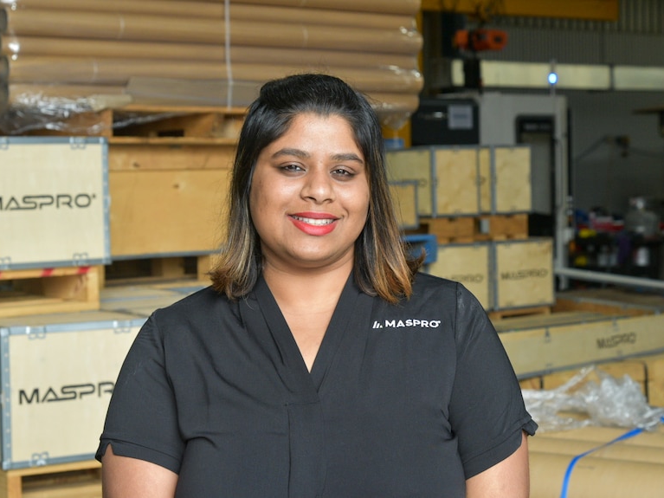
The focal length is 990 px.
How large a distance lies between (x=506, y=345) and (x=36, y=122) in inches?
94.6

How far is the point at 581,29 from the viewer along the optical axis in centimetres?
1798

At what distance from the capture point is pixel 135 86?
4529 millimetres

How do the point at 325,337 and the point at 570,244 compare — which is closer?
the point at 325,337

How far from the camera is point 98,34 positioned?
4.46 meters

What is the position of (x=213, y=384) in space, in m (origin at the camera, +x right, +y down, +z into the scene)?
(-0.21, 0.24, 1.78)

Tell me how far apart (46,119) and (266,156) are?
283 centimetres

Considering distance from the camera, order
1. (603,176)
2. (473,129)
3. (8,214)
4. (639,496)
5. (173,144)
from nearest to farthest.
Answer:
(639,496)
(8,214)
(173,144)
(473,129)
(603,176)

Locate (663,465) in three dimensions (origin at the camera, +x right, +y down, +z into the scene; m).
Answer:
(0.98, 0.64, 2.94)

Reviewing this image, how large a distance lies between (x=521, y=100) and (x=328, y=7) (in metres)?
7.00

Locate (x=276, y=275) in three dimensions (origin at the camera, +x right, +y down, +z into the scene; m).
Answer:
(-0.11, 0.05, 1.92)

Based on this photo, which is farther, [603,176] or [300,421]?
[603,176]

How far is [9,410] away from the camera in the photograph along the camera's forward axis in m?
3.47

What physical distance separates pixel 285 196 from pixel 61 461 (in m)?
2.15

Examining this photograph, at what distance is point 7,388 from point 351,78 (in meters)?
2.47

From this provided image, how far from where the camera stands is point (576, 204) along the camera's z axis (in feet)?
59.7

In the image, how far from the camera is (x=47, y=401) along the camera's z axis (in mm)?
3524

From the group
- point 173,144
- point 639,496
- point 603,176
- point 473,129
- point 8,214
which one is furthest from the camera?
point 603,176

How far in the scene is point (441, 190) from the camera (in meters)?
7.04

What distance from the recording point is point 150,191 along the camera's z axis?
181 inches

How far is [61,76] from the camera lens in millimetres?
4325

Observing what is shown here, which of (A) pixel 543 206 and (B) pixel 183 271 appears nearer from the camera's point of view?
(B) pixel 183 271

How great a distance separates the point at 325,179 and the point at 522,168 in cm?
567
